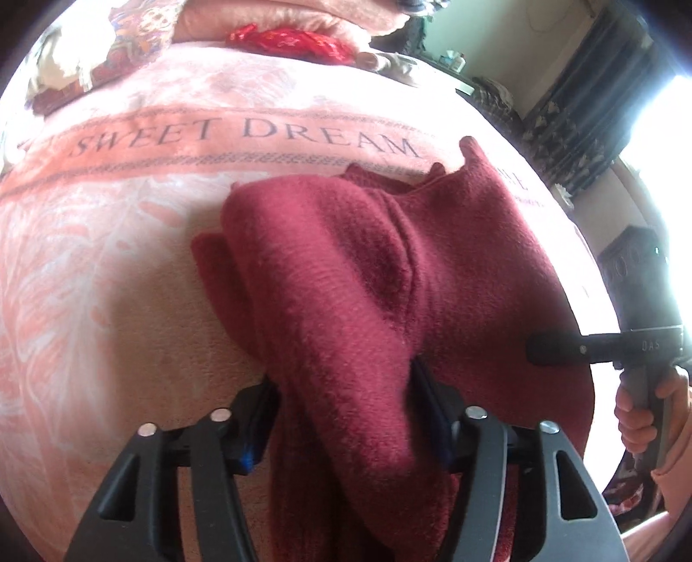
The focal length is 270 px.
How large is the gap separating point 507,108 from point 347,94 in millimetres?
2004

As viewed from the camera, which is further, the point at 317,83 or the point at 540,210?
the point at 540,210

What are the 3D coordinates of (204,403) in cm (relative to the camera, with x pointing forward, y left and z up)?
(10.9, 6.9, -5.4)

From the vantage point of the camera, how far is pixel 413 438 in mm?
80

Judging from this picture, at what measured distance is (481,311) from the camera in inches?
5.21

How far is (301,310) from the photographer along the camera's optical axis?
8.9 centimetres

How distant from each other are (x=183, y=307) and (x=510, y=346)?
0.190 metres

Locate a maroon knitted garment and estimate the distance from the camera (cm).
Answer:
(389, 277), 11.9 cm

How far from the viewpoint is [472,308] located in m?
0.132

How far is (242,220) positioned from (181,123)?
220 millimetres

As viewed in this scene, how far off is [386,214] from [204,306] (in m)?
0.110

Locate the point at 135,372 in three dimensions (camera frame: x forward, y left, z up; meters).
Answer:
(0.104, 0.111, -0.042)

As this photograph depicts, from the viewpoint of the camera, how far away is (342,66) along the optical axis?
0.416 meters

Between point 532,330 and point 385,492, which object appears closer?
point 385,492

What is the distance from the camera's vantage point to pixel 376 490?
0.068m

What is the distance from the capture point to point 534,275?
134 millimetres

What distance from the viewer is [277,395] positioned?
0.094 metres

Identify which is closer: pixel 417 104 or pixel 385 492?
pixel 385 492
